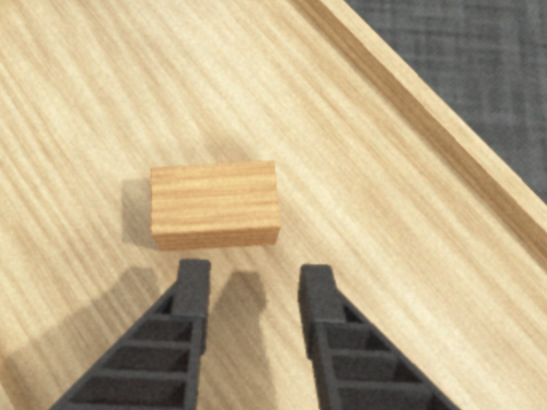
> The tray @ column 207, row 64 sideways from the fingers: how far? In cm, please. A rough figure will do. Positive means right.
-2
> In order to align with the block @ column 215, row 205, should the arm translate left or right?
left
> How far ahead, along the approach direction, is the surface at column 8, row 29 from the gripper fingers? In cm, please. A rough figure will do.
11
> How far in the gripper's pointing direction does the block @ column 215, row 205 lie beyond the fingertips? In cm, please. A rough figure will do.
3
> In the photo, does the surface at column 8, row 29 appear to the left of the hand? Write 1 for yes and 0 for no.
1
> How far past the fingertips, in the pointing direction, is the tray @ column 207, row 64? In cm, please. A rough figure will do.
10
